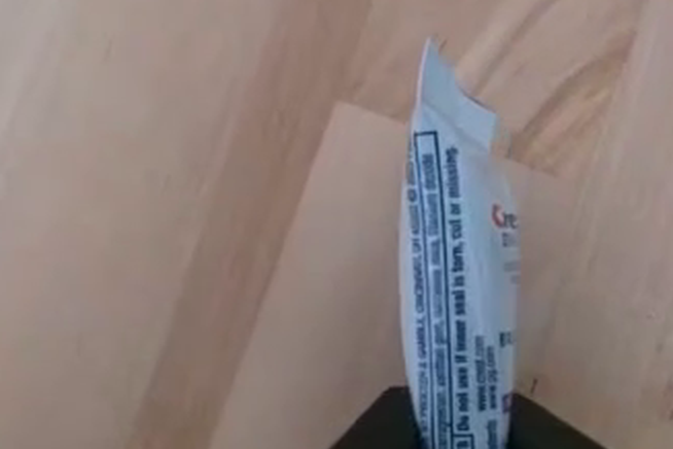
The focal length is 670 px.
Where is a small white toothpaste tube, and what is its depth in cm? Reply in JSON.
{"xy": [459, 217], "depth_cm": 9.3}
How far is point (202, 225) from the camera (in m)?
0.115
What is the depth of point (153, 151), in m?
0.115
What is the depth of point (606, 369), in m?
0.114
